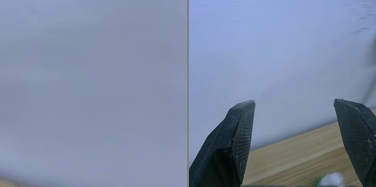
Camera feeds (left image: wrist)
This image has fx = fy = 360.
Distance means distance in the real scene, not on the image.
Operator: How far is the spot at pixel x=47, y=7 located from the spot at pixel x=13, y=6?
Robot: 2.1 cm
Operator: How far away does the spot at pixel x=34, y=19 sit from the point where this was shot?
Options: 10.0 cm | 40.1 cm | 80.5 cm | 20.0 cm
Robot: 20.0 cm
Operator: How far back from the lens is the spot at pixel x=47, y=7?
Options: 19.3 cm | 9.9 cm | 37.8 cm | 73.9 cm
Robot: 19.3 cm
